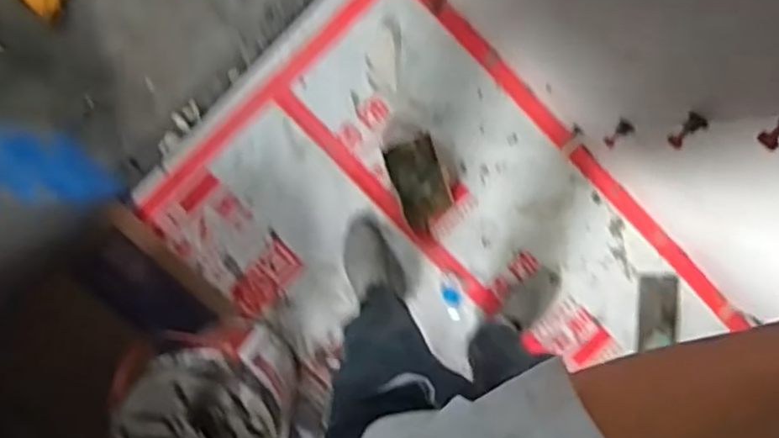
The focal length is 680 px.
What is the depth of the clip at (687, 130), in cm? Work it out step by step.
Endpoints: (702, 115), (673, 147)
Real size ≈ 5.9 cm
Size in pixels = sqrt((702 - 673)^2 + (147 - 115)^2) = 43 px
Distance = focal length * real size / size in pixels = 680 * 5.9 / 43 = 93.3 cm
